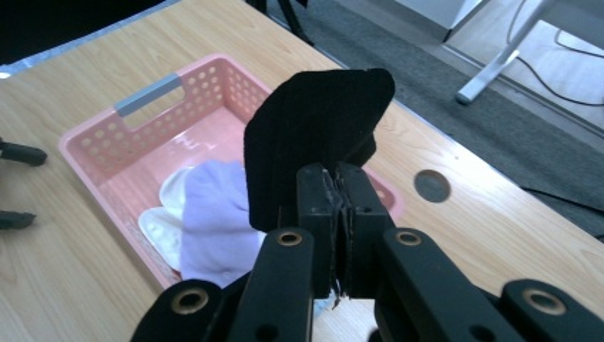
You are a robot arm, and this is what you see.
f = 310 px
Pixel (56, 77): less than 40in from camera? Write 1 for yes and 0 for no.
1
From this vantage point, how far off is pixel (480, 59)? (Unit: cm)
Roughly 148cm
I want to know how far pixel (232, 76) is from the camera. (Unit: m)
Roughly 0.40m
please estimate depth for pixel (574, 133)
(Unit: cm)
Roughly 128cm
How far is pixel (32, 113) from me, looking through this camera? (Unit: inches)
Roughly 17in
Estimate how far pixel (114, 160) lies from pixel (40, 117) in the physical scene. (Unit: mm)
Roughly 157mm
